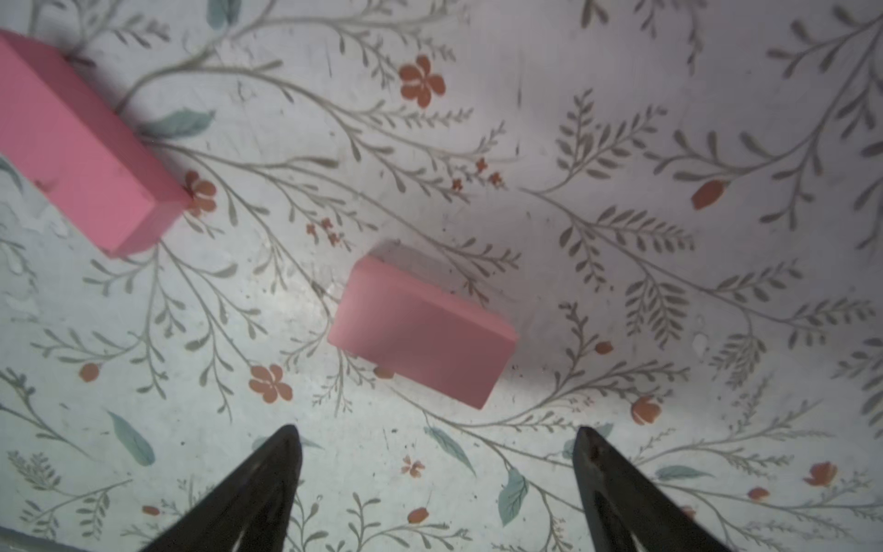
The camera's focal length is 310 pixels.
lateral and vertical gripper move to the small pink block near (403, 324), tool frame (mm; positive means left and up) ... +12, +27
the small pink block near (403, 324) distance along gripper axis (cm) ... 2
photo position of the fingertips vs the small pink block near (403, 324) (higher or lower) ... lower
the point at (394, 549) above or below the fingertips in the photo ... below
